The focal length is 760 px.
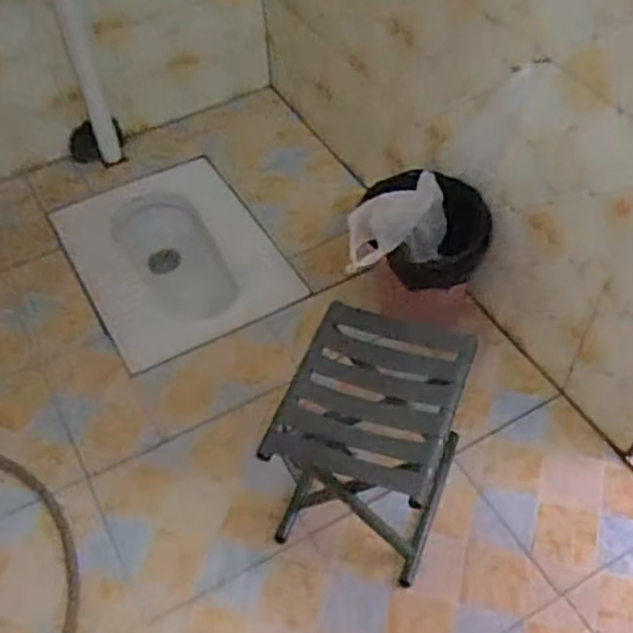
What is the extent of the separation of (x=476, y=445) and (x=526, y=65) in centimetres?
64.8

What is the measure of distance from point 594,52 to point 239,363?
0.819 metres

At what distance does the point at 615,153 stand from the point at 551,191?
161 mm

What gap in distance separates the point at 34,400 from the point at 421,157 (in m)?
0.899

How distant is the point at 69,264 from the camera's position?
170.7cm

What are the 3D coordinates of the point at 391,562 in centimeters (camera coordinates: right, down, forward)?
(12.3, 40.5, 123.3)

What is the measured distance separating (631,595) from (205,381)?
0.823 meters

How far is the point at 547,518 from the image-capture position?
124.6 cm

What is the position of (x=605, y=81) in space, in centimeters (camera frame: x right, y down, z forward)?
(40.4, -32.8, 105.4)

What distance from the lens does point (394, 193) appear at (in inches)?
53.37

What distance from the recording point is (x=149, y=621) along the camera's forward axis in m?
1.157

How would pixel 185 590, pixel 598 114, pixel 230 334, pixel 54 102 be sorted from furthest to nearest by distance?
pixel 54 102 → pixel 230 334 → pixel 185 590 → pixel 598 114

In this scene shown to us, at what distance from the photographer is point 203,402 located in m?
1.425

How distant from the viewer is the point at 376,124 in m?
1.692

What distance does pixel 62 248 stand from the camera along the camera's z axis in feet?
5.636

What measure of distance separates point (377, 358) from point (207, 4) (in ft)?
3.621

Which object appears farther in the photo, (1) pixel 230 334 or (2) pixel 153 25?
(2) pixel 153 25

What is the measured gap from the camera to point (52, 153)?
5.837 feet

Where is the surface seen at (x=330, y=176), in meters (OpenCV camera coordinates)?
(0.033, -0.338, 1.825)

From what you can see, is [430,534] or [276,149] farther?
[276,149]

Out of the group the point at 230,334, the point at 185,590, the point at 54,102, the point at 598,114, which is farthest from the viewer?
the point at 54,102

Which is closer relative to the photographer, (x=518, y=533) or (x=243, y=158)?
(x=518, y=533)

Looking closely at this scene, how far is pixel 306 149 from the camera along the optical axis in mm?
1865
